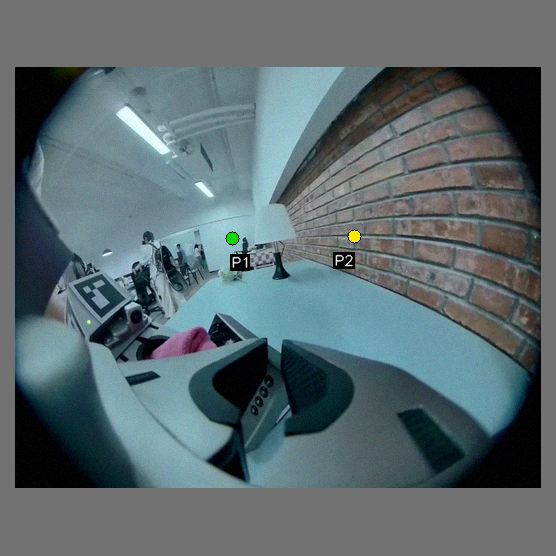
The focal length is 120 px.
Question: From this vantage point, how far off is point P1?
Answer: It's 4.465 meters away.

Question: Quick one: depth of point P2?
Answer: That's 0.449 meters.

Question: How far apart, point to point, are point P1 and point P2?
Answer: Roughly 4.702 meters in a straight line.

